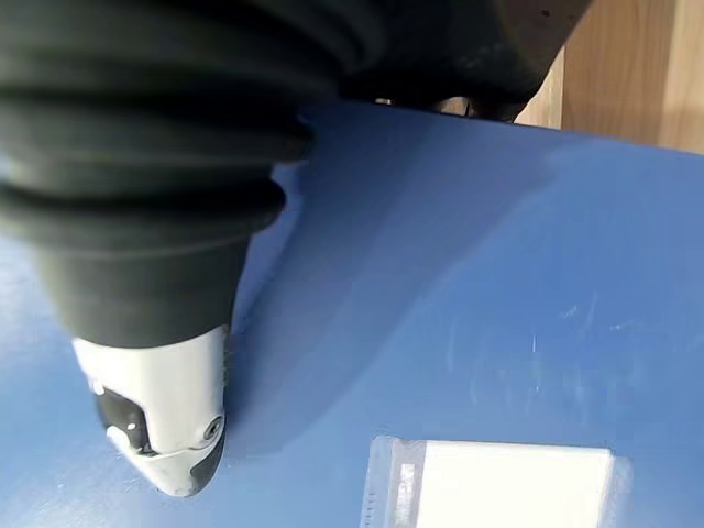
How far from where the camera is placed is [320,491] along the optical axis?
3.55 inches

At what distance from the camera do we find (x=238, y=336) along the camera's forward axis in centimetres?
8.5

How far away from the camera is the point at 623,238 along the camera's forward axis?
78mm

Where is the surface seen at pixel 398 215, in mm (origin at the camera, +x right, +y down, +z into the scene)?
(14, -15, 80)

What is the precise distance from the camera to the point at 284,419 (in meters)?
0.087

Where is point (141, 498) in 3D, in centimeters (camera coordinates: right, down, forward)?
(-4.8, 5.4, 8.6)

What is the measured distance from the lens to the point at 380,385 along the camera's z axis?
0.285ft

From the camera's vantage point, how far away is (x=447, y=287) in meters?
0.082

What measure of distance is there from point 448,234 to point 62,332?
9.5 centimetres

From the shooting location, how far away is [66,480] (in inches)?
3.32

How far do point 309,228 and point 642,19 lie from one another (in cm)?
77.4

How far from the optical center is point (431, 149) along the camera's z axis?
0.249ft

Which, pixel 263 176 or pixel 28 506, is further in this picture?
pixel 28 506

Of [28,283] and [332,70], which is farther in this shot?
[28,283]

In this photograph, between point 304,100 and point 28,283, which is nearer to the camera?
point 304,100
